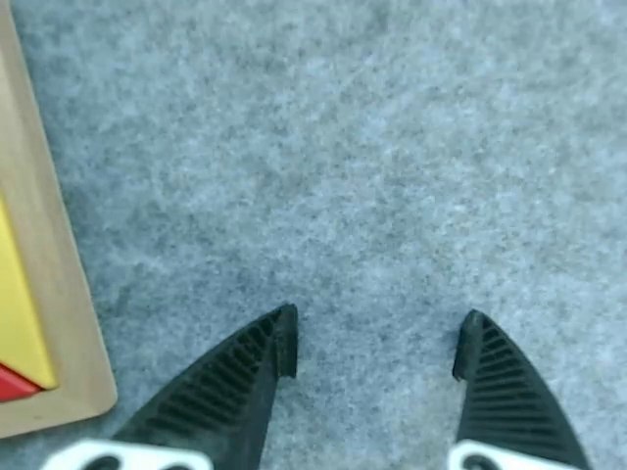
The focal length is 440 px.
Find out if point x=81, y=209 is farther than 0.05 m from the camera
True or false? true
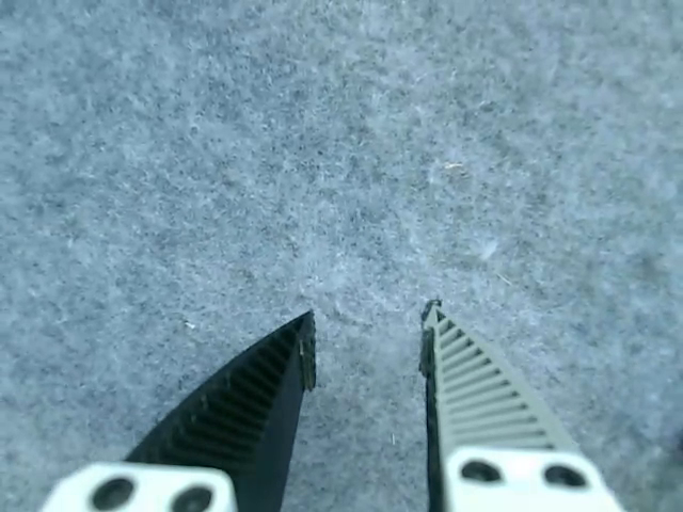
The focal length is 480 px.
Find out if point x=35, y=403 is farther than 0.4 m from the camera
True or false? false
